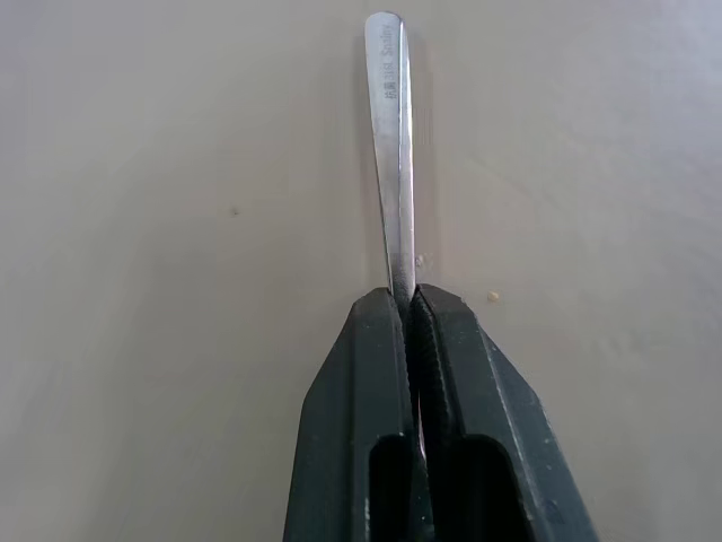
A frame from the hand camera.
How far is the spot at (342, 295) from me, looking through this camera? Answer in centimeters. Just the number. 10.3
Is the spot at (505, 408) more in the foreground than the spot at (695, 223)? Yes
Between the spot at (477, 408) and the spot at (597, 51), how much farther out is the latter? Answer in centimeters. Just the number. 5.8
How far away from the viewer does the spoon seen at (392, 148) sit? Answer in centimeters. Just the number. 11.1
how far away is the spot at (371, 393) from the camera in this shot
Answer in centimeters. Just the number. 6.4
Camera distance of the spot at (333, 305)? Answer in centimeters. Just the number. 10.2
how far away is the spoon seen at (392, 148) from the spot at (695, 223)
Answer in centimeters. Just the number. 7.4
